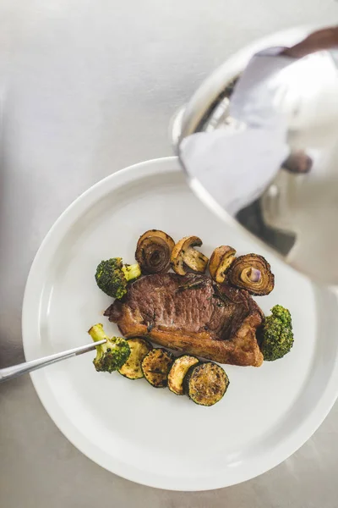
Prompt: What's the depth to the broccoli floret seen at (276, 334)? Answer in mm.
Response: Roughly 631 millimetres from the viewpoint.

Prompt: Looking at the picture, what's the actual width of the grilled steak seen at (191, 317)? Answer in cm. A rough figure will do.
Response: Around 7 centimetres, I'd say.

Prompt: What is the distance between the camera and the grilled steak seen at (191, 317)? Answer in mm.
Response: I'd say 649 millimetres.

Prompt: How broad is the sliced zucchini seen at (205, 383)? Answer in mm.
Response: Roughly 40 millimetres.

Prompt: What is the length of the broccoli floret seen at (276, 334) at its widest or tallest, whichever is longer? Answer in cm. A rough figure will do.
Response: About 5 centimetres.

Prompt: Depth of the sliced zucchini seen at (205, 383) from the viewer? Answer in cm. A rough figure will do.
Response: Around 64 centimetres.

